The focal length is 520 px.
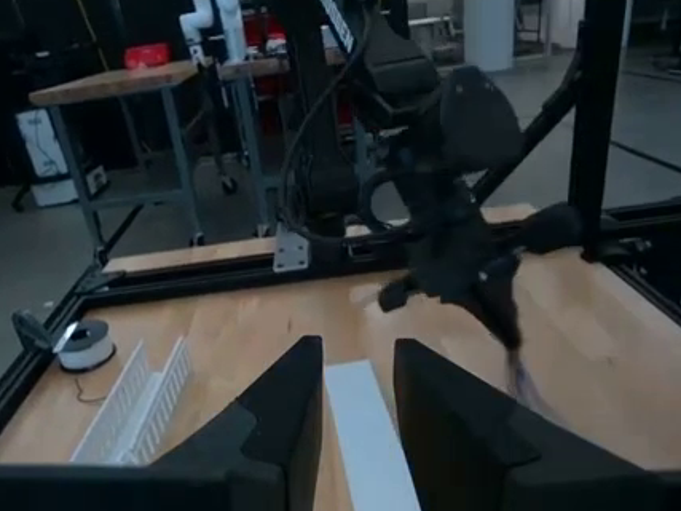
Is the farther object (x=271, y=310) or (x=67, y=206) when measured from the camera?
(x=67, y=206)

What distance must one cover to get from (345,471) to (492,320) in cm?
18.7

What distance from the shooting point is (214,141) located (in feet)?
10.84

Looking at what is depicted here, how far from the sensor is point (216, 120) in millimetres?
3327

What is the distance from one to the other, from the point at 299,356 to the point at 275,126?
11.856 feet

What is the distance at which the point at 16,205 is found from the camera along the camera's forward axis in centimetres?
407.2

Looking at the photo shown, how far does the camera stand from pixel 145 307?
0.72m

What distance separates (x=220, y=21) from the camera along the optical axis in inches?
92.11

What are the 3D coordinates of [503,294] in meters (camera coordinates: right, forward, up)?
(0.143, 0.462, -0.035)

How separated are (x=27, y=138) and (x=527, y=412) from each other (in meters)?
4.59

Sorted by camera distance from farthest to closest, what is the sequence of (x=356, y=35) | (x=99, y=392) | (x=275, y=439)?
1. (x=99, y=392)
2. (x=356, y=35)
3. (x=275, y=439)

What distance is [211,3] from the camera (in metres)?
2.30

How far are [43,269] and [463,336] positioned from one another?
3007 millimetres

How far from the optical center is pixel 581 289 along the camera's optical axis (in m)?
0.65

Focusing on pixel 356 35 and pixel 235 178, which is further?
pixel 235 178

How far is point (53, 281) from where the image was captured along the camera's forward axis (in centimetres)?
275.6

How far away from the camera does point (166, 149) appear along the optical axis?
140.37 inches

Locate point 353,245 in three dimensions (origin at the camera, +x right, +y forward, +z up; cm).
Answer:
(1.7, 75.3, 1.5)

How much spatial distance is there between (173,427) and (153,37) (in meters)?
4.01

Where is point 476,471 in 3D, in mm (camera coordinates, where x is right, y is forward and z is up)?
(17, 66, -28)

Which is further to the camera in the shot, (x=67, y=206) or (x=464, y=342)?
(x=67, y=206)

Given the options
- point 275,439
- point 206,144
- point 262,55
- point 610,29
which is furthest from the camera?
point 206,144

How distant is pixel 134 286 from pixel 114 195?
2.75m
